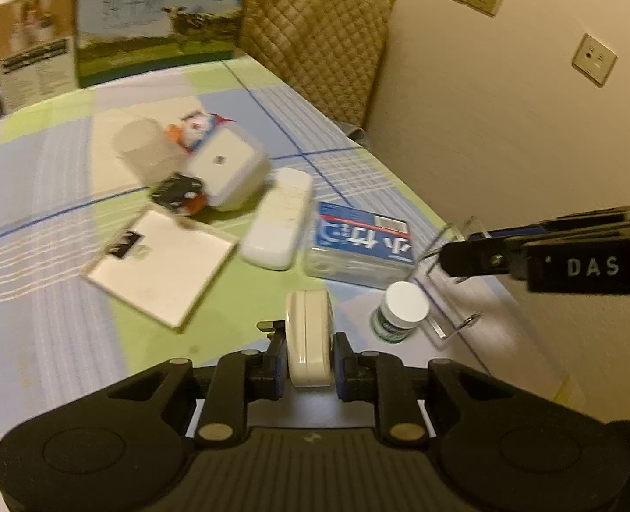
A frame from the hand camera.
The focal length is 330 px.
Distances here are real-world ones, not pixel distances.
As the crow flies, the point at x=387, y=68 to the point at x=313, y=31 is 30 centimetres.
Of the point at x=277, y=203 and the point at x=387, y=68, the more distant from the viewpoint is the point at x=387, y=68.
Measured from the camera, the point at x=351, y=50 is 70 centimetres away.
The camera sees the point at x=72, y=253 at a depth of 20 centimetres.
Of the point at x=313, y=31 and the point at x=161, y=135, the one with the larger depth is the point at x=313, y=31.
